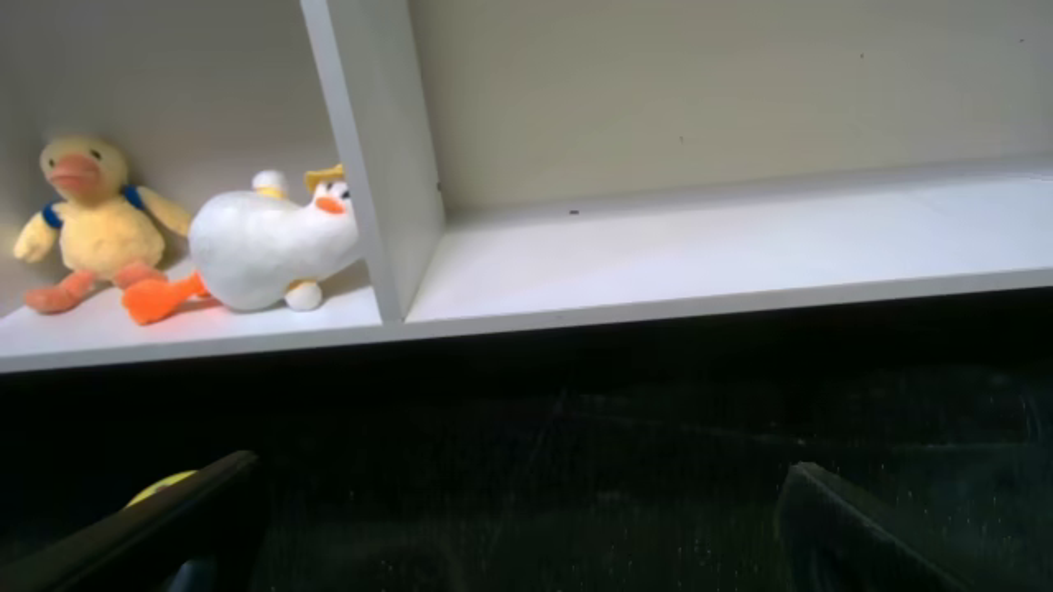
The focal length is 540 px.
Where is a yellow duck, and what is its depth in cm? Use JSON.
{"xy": [96, 221], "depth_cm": 39.7}
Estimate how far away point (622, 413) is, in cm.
35.7
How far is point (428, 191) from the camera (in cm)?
40.6
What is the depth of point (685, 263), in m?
0.340
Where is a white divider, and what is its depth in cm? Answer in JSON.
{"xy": [359, 30], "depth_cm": 27.9}
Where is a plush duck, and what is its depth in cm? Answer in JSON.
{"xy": [272, 245], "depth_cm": 31.9}
